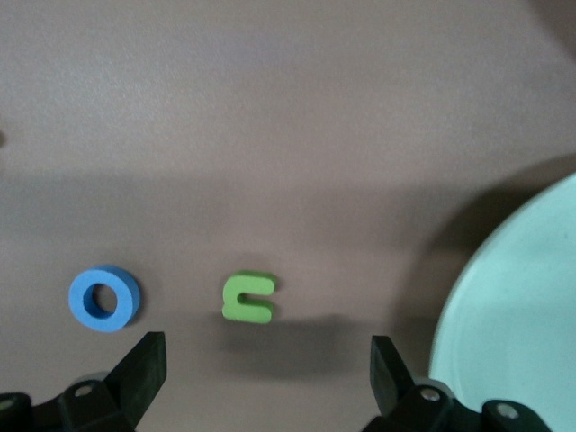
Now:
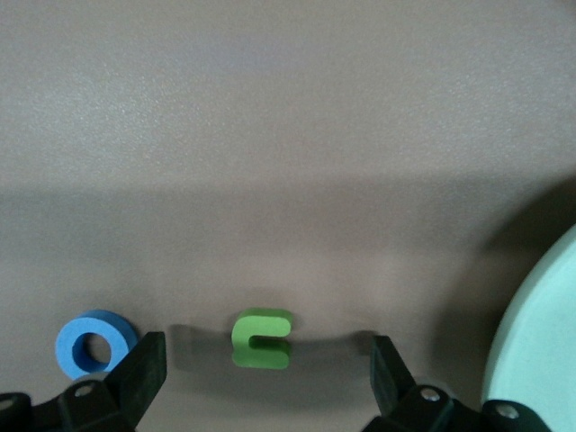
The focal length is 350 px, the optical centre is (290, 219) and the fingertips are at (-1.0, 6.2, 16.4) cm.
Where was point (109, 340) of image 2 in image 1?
[116, 290]
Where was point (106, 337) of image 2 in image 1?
[113, 288]
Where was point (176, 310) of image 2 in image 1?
[176, 269]
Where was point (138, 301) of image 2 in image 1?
[143, 258]
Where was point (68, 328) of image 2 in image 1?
[81, 279]
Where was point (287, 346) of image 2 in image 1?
[270, 304]
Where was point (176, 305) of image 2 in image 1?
[176, 264]
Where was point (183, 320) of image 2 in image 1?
[181, 277]
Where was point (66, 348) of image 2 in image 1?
[77, 296]
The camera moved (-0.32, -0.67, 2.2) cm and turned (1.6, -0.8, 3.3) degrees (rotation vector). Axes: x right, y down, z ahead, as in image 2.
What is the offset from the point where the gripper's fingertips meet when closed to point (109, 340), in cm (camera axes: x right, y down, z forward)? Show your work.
Same point in image 1: (116, 290)
Lens distortion: small
Corrected for the turn = (116, 290) rotated by (-1.6, 0.8, -3.3) degrees = (126, 310)
Shift in y = 310 - 340 = -30 px
Pixels from centre = 310 - 219 = 91 px
Depth = (focal length × move down - pixels from centre × move ahead) / shift = (350 × (-0.67) - 91 × 2.2) / (-30) = (-234.5 - 200.2) / (-30) = -434.7 / (-30) = 14.5 cm
Right of the camera = (x - centre x) × depth / focal length = (109 - 290) × 14.5 / 350 = -7.5 cm
Down from the camera = (y - centre y) × depth / focal length = (340 - 219) × 14.5 / 350 = 5.0 cm
From the fingertips = (right, down, depth) - fingertips = (-7.5, 5.0, 14.5) - (-1.0, 6.2, 16.4) = (-6.5, -1.2, -1.9) cm
Between the fingers? no
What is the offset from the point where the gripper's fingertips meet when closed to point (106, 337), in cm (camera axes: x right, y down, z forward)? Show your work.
Same point in image 1: (113, 288)
Lens distortion: small
Corrected for the turn = (113, 288) rotated by (-1.6, 0.8, -3.3) degrees = (123, 308)
Shift in y = 308 - 337 = -29 px
Pixels from centre = 308 - 219 = 89 px
Depth = (focal length × move down - pixels from centre × move ahead) / shift = (350 × (-0.67) - 89 × 2.2) / (-29) = (-234.5 - 195.8) / (-29) = -430.3 / (-29) = 14.8 cm
Right of the camera ≈ -7.9 cm
Down from the camera ≈ 5.1 cm
From the fingertips = (right, down, depth) - fingertips = (-7.9, 5.1, 14.8) - (-1.0, 6.2, 16.4) = (-6.9, -1.1, -1.6) cm
Between the fingers? no
